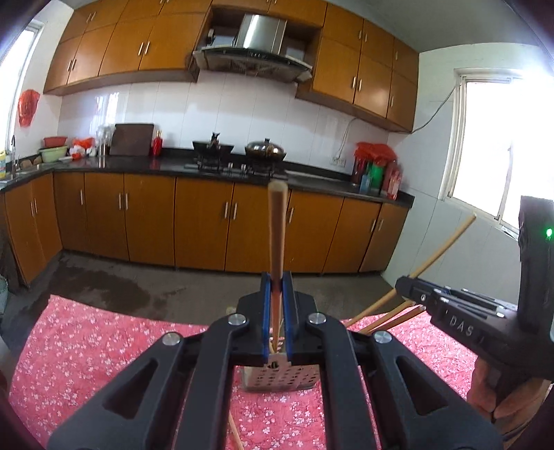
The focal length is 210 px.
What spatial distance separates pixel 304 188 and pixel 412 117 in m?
1.381

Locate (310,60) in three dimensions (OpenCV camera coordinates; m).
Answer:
(0.275, -1.331, 1.317)

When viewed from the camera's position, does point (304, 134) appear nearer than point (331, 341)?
No

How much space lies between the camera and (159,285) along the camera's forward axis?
1.260 m

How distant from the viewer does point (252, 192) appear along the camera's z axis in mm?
1326

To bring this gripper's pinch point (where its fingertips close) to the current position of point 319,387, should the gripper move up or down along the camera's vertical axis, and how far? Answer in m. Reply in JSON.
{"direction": "down", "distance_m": 0.251}

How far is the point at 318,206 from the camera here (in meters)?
1.460

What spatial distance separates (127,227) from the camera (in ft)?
3.976

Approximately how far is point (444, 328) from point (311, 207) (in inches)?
54.63

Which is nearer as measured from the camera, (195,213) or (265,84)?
(195,213)

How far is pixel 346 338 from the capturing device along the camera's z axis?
0.070 meters

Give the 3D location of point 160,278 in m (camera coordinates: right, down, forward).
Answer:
(-0.823, 0.371, 1.328)

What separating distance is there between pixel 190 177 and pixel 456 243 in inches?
75.58

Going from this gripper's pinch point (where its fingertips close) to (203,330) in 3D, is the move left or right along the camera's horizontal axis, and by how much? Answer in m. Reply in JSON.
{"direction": "left", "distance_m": 0.143}

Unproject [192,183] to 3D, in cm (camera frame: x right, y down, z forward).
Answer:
(-51.1, -26.2, 121.5)

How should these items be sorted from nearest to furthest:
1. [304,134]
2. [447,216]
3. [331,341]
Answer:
1. [331,341]
2. [447,216]
3. [304,134]

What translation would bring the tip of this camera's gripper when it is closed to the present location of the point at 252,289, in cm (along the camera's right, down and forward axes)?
(-16.5, 41.8, 132.9)

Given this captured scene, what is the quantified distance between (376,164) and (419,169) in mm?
422

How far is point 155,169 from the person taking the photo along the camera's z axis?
1.133 meters

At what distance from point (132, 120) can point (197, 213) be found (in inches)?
44.99

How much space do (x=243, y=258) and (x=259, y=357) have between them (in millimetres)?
1465

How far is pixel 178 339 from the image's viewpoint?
2.76 inches

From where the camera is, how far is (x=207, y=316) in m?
1.138

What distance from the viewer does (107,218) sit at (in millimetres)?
1147

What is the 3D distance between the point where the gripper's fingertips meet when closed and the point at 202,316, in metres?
1.194

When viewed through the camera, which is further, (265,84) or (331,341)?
(265,84)

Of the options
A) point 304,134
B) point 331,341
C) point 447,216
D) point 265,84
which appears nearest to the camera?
point 331,341
